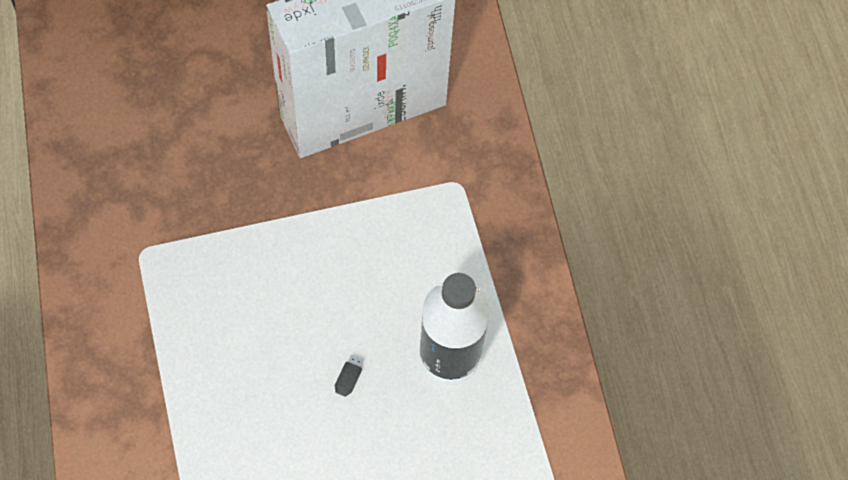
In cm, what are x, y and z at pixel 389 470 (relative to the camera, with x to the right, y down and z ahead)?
(-3.3, 21.9, 130.4)

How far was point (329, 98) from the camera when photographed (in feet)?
4.509

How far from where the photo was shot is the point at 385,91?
140.9 cm

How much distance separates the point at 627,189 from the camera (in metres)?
2.350

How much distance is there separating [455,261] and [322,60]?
0.823 ft

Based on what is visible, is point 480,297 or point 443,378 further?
point 443,378

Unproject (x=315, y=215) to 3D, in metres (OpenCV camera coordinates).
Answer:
(-0.112, -0.025, 1.422)

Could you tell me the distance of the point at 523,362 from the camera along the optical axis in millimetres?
1359

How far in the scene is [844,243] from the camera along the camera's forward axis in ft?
7.604

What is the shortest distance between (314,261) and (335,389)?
14.3cm

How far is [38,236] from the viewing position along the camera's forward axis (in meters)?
1.403

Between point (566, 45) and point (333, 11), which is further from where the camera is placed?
point (566, 45)

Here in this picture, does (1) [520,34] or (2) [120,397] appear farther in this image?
(1) [520,34]

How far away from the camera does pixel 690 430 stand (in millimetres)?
2162

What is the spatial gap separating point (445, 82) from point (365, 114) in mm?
92

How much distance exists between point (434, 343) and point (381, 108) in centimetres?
29.4

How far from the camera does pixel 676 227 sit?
2321 mm
